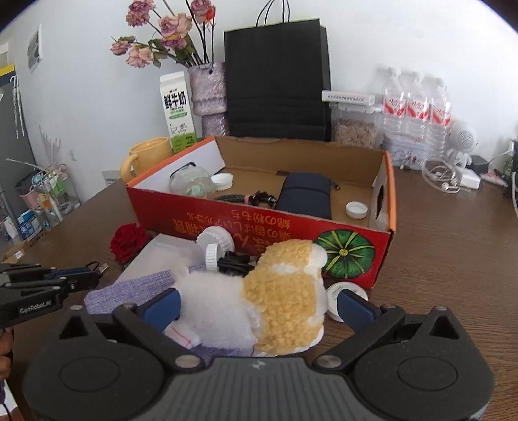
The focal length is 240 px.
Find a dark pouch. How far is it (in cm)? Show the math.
Pixel: (306, 192)
Edge pixels: (281, 189), (329, 197)
Size in pixels = sqrt((329 - 281)**2 + (197 - 189)**2) = 49 px
Actual size ~ 6.7 cm
Depth = focal length * actual size / size in pixels = 240 * 6.7 / 49 = 32.8 cm
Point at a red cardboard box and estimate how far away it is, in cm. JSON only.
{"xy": [356, 246], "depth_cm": 19.1}
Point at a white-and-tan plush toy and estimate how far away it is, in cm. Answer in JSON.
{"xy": [270, 312], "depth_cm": 13.5}
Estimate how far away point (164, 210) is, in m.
0.279
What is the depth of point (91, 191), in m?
1.330
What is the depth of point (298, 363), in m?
0.055
